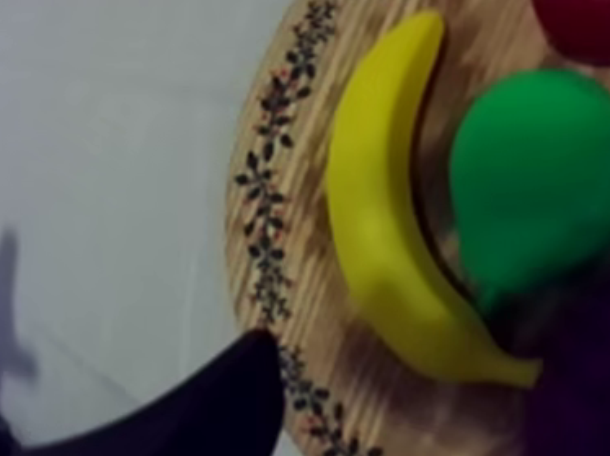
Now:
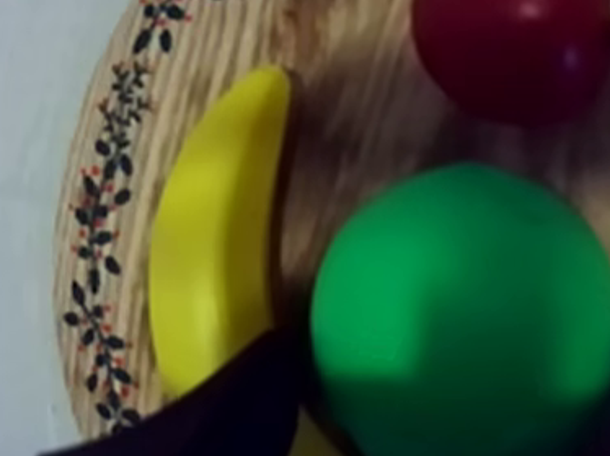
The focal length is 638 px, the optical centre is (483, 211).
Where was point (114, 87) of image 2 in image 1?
[308, 16]
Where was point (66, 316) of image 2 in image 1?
[237, 178]
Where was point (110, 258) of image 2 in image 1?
[285, 135]
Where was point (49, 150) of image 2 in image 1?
[238, 61]
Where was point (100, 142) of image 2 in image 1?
[291, 53]
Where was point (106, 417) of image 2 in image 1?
[255, 256]
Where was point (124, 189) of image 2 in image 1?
[306, 87]
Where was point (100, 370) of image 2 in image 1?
[258, 219]
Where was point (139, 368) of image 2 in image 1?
[293, 218]
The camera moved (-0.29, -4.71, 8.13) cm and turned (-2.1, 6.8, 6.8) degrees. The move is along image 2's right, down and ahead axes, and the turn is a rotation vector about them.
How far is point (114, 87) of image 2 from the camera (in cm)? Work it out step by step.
Match in image 1: (308, 16)
Lens distortion: too large to triangulate
Estimated depth ~ 18.4 cm
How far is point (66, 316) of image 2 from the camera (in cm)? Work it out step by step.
Match in image 1: (237, 178)
Lens distortion: too large to triangulate
Estimated depth ~ 18.5 cm
